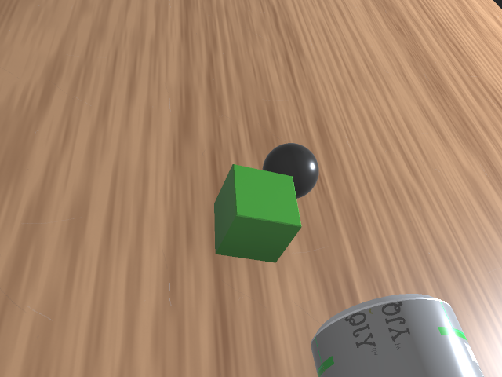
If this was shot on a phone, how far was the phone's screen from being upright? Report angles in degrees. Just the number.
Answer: 43
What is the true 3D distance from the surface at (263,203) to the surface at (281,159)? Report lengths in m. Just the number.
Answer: 0.053
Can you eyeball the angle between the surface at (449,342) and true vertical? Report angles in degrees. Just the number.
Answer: 83
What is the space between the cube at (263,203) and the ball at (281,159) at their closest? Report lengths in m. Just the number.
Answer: 0.008
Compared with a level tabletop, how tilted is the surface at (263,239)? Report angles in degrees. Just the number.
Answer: 90
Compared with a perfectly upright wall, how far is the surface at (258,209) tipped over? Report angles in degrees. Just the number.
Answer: 90
